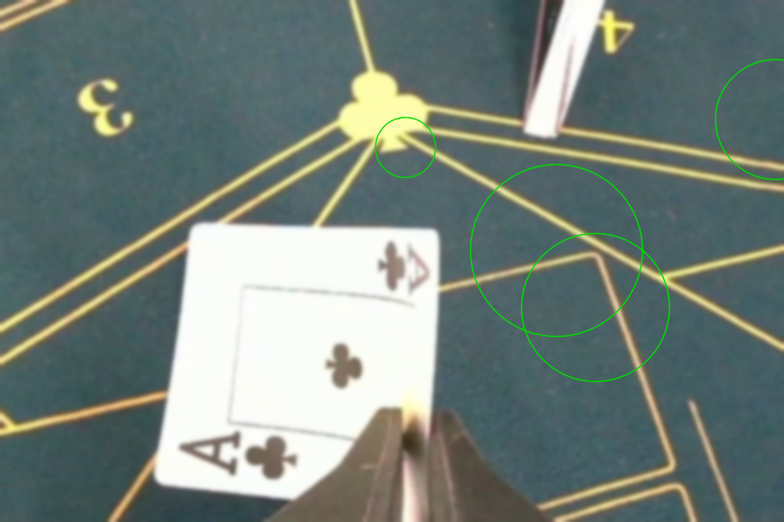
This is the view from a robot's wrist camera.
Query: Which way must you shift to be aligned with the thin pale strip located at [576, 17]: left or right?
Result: right
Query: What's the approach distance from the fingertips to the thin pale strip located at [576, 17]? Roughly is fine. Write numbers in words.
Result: ninety-five millimetres
